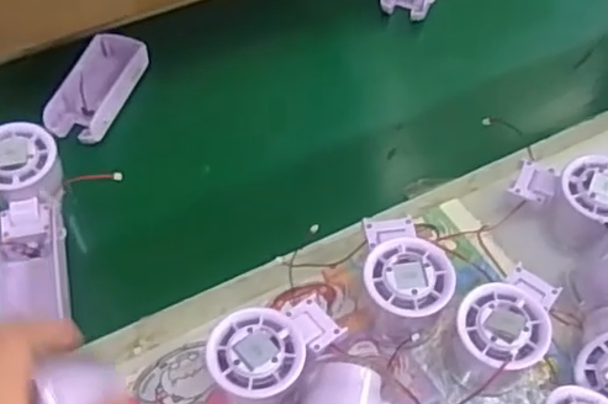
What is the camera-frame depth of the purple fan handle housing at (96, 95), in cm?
60.9
